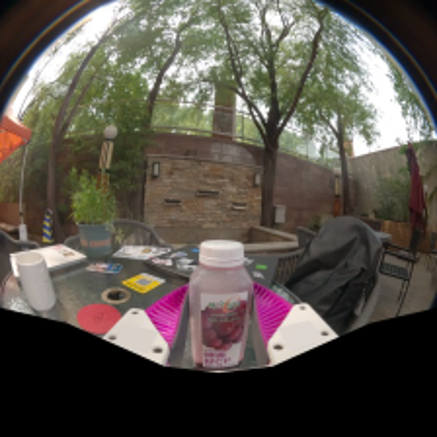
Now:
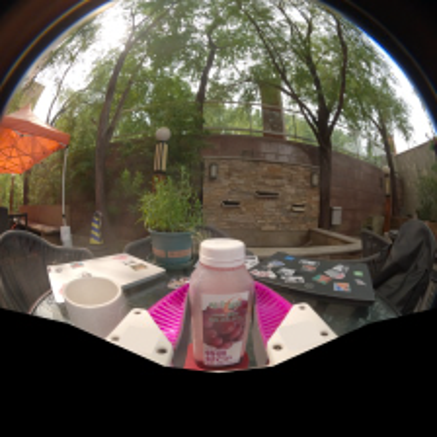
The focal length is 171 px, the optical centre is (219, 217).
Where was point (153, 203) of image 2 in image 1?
[79, 200]
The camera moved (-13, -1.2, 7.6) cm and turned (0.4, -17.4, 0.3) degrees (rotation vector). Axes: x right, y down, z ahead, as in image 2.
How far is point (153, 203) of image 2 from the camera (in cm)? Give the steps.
In image 1: (79, 200)
Lens distortion: too large to triangulate
Estimated depth: about 47.8 cm
